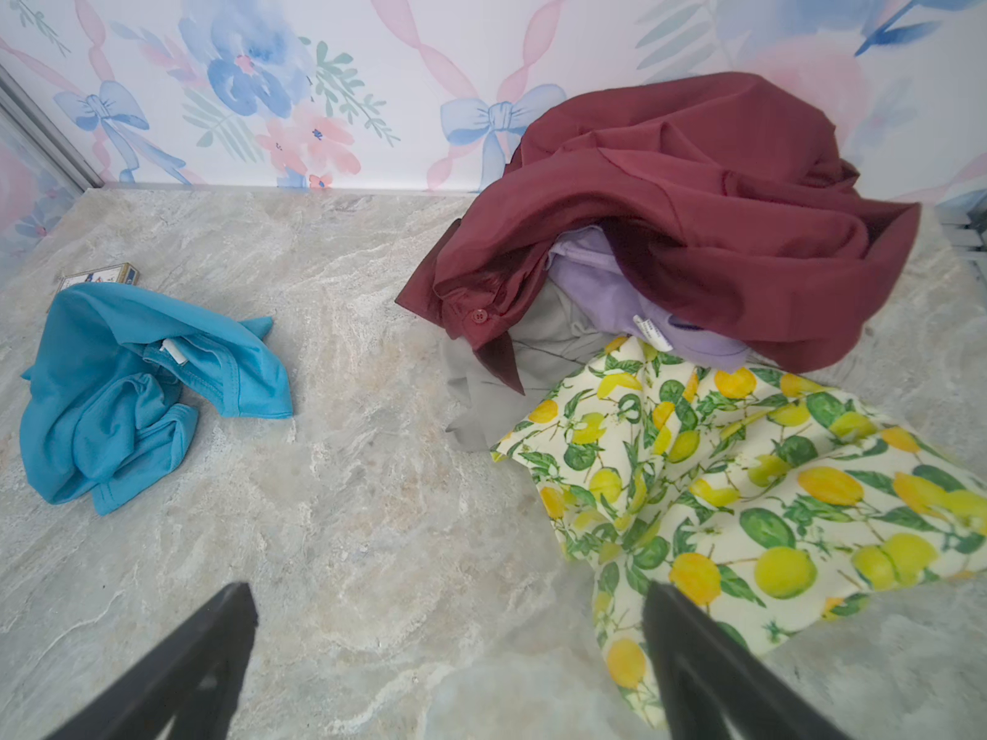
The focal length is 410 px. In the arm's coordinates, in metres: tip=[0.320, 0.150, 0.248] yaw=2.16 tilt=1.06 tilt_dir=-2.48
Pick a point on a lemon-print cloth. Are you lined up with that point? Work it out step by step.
Lemon-print cloth: pixel (741, 486)
Spot straight below the gripper: (490, 644)
Gap right in the picture ≈ 0.147 m
Gap up in the picture ≈ 0.063 m
Picture right, in the arm's axes = (cos(yaw), sin(yaw)) = (cos(2.16), sin(2.16)) = (-0.556, 0.831)
Picture up, in the arm's axes = (-sin(yaw), cos(yaw)) = (-0.831, -0.556)
Move = gap right * picture right + gap up * picture up = 0.147 * (-0.556, 0.831) + 0.063 * (-0.831, -0.556) = (-0.134, 0.087) m
Goal = tip + move = (0.320, 0.150) + (-0.134, 0.087) = (0.186, 0.237) m
Distance to move = sqrt((-0.134)^2 + 0.087^2) = 0.160 m
Lined up (within 0.02 m)? 0.160 >= 0.02, so no
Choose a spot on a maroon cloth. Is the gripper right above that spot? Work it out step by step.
Maroon cloth: pixel (712, 178)
Spot straight below the gripper: (490, 644)
Gap right in the picture ≈ 0.175 m
Gap up in the picture ≈ 0.245 m
Picture right, in the arm's axes = (cos(yaw), sin(yaw)) = (cos(2.16), sin(2.16)) = (-0.556, 0.831)
Picture up, in the arm's axes = (-sin(yaw), cos(yaw)) = (-0.831, -0.556)
Move = gap right * picture right + gap up * picture up = 0.175 * (-0.556, 0.831) + 0.245 * (-0.831, -0.556) = (-0.301, 0.009) m
Goal = tip + move = (0.320, 0.150) + (-0.301, 0.009) = (0.019, 0.159) m
Distance to move = sqrt((-0.301)^2 + 0.009^2) = 0.301 m
Lined up (within 0.02 m)? 0.301 >= 0.02, so no
